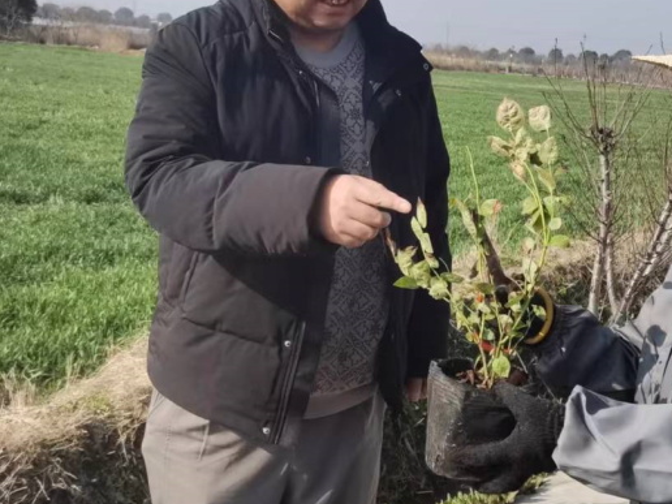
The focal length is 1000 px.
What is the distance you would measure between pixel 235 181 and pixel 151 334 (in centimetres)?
58

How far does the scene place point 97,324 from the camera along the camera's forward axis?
6.09 metres

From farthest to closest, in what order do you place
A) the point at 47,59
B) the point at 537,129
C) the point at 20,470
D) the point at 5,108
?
the point at 47,59 → the point at 5,108 → the point at 20,470 → the point at 537,129

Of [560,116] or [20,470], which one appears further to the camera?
[560,116]

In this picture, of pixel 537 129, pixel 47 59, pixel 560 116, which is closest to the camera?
pixel 537 129

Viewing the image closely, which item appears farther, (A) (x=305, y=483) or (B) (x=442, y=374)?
(A) (x=305, y=483)

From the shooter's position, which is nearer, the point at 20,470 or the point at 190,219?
the point at 190,219

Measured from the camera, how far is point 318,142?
6.81 feet

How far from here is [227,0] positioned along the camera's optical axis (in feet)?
6.87

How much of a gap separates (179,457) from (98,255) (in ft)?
21.0

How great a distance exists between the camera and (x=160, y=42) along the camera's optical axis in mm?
2037

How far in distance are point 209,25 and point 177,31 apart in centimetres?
6

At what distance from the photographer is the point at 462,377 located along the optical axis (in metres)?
1.70

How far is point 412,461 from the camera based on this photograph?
5.68m

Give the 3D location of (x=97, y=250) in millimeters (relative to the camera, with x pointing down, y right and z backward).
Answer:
(-1, -1932, -8473)

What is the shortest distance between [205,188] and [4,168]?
1146cm

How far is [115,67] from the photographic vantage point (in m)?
38.4

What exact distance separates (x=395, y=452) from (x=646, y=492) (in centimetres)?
438

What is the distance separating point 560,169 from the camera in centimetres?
176

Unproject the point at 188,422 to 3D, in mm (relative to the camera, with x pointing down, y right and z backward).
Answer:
(351, -300, -2086)

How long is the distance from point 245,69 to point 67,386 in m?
3.43

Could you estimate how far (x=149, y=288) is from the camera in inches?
271

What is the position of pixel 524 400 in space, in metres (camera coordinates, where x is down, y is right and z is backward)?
(0.24, 0.31, -1.59)
